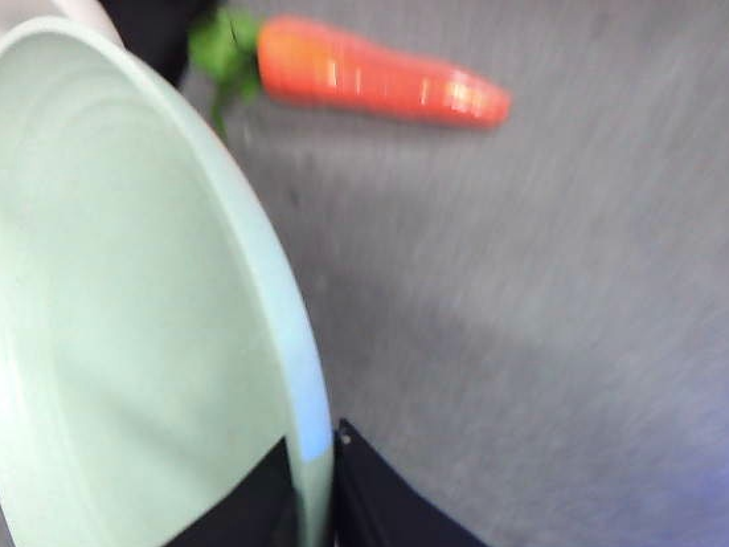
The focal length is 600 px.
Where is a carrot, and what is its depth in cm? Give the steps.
Location: (316, 65)
Edges: (257, 51), (507, 109)
Apparent size = sqrt((507 - 257)^2 + (109 - 51)^2) = 257 px
True size: about 14.0 cm
Depth = focal length * true size / apparent size = 600 * 14.0 / 257 = 32.7 cm
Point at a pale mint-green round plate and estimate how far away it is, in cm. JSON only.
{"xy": [143, 356], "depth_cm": 18.0}
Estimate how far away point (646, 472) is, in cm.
27.3
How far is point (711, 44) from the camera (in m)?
0.29
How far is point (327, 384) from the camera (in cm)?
32.4
